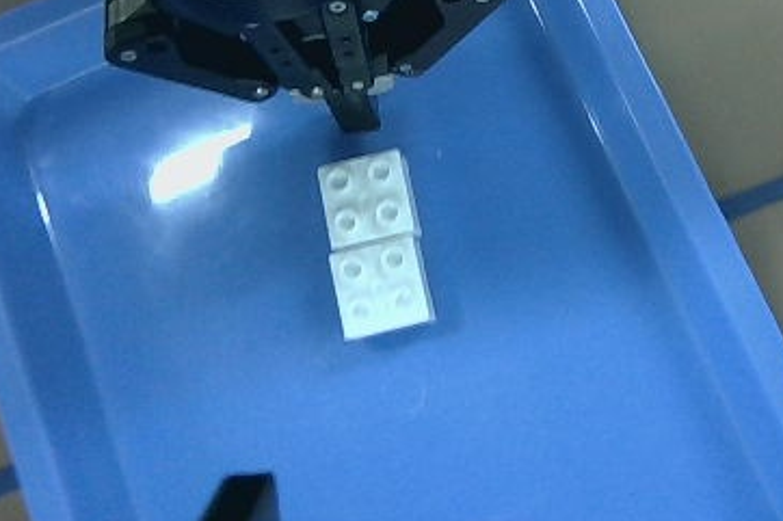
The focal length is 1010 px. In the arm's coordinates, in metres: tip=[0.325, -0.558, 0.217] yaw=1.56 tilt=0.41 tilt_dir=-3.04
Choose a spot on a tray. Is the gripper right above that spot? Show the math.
Tray: pixel (593, 459)
Spot straight below the gripper: (572, 457)
Error right in the picture ~ 0.008 m
Error up in the picture ~ -0.001 m
Picture right, in the arm's axes = (cos(yaw), sin(yaw)) = (cos(1.56), sin(1.56)) = (0.011, 1.000)
Picture up, in the arm's axes = (-sin(yaw), cos(yaw)) = (-1.000, 0.011)
Move = error right * picture right + error up * picture up = 0.008 * (0.011, 1.000) + (-0.001) * (-1.000, 0.011) = (0.001, 0.008) m
New position = tip + move = (0.325, -0.558) + (0.001, 0.008) = (0.326, -0.550) m
Distance to move = sqrt(0.001**2 + 0.008**2) = 0.008 m
Lined up (within 0.02 m)? 0.008 < 0.02, so yes
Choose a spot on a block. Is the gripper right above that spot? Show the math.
Block: pixel (377, 275)
Spot straight below the gripper: (572, 457)
Error right in the picture ~ -0.070 m
Error up in the picture ~ 0.065 m
Picture right, in the arm's axes = (cos(yaw), sin(yaw)) = (cos(1.56), sin(1.56)) = (0.011, 1.000)
Picture up, in the arm's axes = (-sin(yaw), cos(yaw)) = (-1.000, 0.011)
Move = error right * picture right + error up * picture up = -0.070 * (0.011, 1.000) + 0.065 * (-1.000, 0.011) = (-0.066, -0.069) m
New position = tip + move = (0.325, -0.558) + (-0.066, -0.069) = (0.259, -0.627) m
Distance to move = sqrt((-0.066)**2 + (-0.069)**2) = 0.095 m
Lined up (within 0.02 m)? 0.095 >= 0.02, so no
